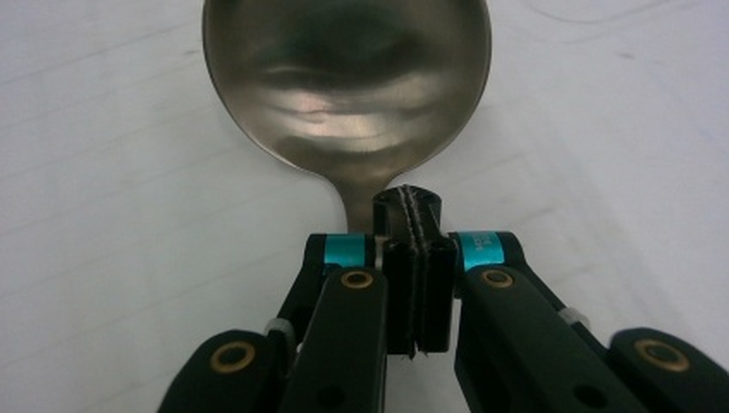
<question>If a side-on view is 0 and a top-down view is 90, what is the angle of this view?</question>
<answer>~71 degrees</answer>
